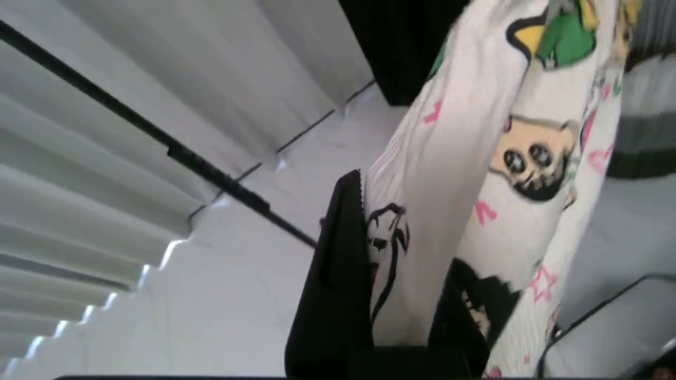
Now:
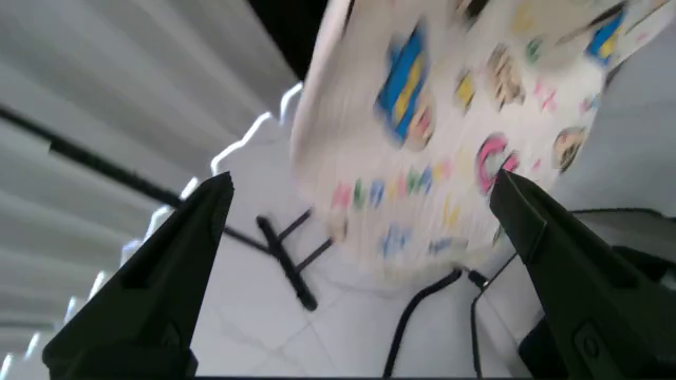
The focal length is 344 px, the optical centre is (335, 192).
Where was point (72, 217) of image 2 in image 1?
[153, 192]
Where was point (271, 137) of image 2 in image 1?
[339, 136]
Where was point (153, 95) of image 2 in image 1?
[236, 88]
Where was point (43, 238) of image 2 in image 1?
[129, 208]
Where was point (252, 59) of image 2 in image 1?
[331, 59]
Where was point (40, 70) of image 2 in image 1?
[147, 62]
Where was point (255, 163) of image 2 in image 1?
[321, 159]
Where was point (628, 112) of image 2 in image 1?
out of view
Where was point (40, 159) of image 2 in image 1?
[135, 139]
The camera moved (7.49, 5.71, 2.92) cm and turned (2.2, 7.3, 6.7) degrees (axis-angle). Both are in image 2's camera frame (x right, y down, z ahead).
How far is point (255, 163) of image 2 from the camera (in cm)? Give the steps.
In image 1: (321, 159)
Lens distortion: small
With the camera's turn undone = (321, 159) rotated by (-2.2, -7.3, -6.7) degrees = (274, 176)
Disparity in x = 274 - 255 = 19 px
Pixels from centre = 274 - 335 = -61 px
Depth = (focal length * move right - pixels from centre * move ahead) / disparity = (344 * 7.49 - (-61) * 2.92) / 19 = (2576.56 - (-178.12)) / 19 = 2754.68 / 19 = 145.0 cm
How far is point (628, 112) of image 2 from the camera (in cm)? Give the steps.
In image 1: out of view, so can't triangulate
Depth by eye ~ 93.1 cm
